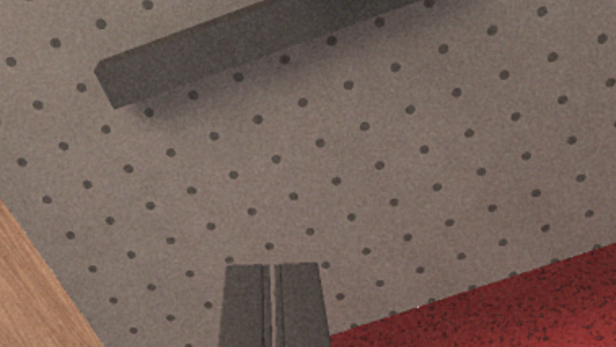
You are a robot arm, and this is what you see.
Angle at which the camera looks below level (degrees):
62°
